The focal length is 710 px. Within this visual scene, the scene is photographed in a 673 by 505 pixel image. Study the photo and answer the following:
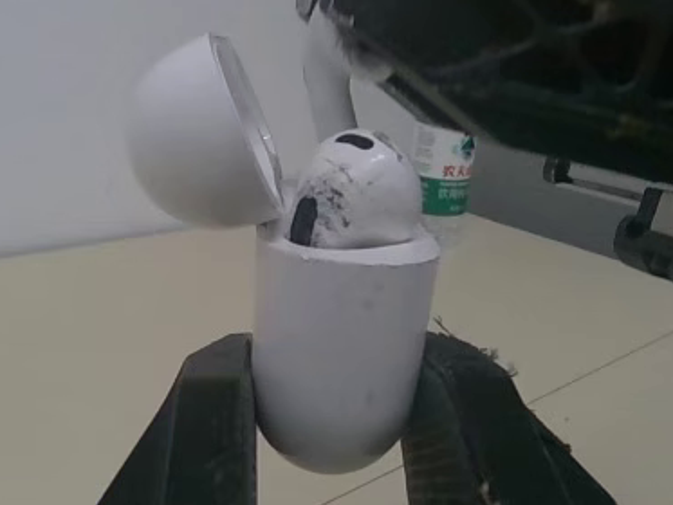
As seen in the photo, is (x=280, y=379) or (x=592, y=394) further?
(x=592, y=394)

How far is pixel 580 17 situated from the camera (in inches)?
3.02

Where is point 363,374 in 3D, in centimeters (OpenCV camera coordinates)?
(0.3, 1.3, 7.7)

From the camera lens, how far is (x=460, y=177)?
0.72 m

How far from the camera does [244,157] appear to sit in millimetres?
66

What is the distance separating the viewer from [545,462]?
67 millimetres

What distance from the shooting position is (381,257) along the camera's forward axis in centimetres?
7.5

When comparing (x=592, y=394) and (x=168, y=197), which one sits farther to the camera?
(x=592, y=394)

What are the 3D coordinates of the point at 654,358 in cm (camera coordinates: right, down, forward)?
(22.8, 7.7, 52.7)

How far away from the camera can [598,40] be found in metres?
0.08

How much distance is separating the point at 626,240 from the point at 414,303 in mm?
62

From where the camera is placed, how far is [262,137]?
0.07m

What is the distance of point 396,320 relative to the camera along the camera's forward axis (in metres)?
0.08

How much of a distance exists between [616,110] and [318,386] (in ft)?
0.14

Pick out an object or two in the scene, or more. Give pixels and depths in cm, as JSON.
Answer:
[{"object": "case", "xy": [345, 341], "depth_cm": 7.6}]
